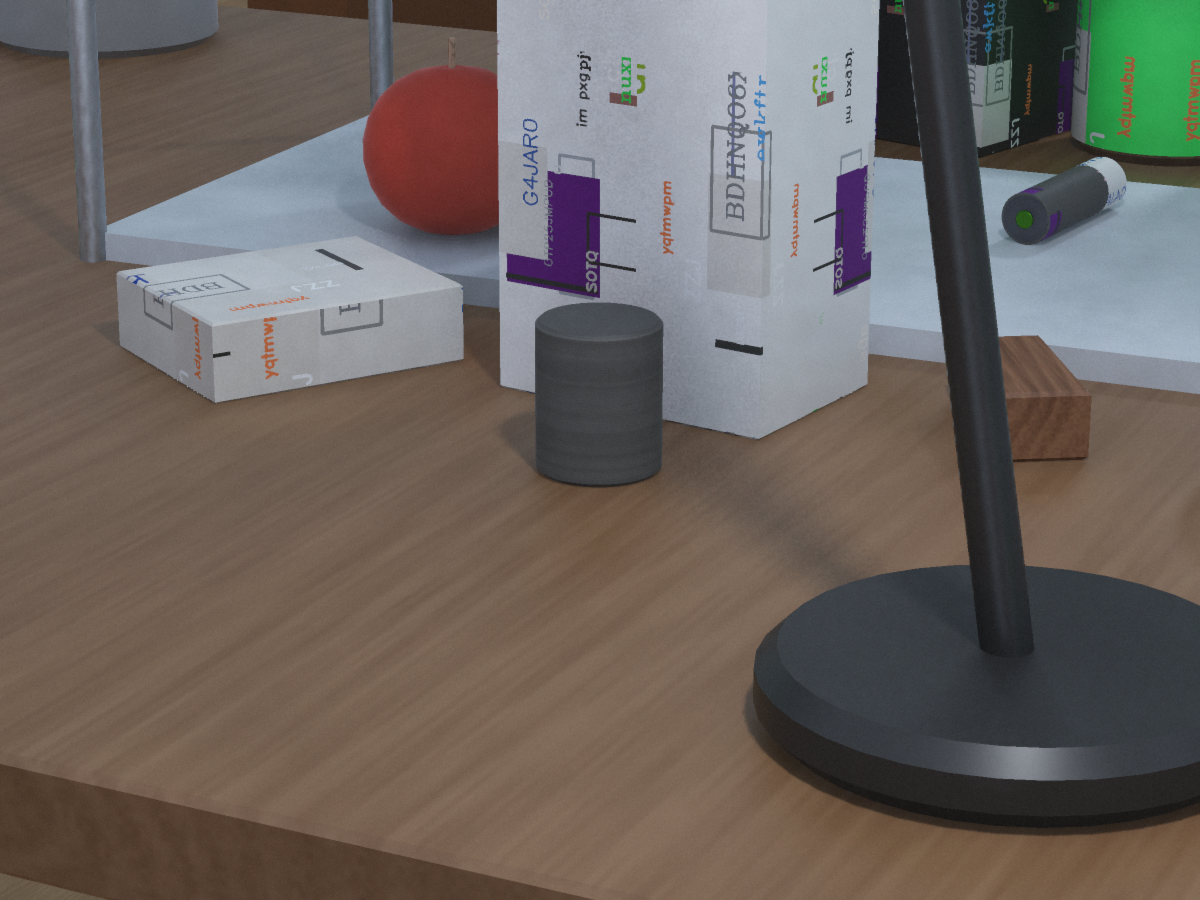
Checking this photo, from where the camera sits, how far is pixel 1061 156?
120.2cm

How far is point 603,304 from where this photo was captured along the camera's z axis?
838 millimetres

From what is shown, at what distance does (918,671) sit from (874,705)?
0.022 m

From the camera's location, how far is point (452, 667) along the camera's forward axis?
27.67 inches

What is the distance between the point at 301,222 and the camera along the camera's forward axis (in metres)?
1.060

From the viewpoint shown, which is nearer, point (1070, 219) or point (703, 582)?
point (703, 582)

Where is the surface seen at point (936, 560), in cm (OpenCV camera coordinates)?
(8.6, 2.8, 77.0)

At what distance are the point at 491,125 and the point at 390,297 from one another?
120mm

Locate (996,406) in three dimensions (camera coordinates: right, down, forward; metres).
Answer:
(0.085, -0.009, 0.650)

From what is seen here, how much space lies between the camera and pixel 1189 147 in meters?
1.179

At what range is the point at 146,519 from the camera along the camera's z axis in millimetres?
798

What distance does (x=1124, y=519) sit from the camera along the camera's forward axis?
80.0cm

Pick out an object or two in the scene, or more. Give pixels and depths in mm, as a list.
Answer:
- battery (1063, 200): 1034 mm
- cylinder (598, 394): 813 mm

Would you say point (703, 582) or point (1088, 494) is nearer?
point (703, 582)

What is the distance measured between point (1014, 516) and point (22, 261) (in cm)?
49.3

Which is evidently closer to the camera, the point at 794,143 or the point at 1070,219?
the point at 794,143

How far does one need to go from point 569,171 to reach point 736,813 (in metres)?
0.292

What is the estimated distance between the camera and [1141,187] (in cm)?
111.2
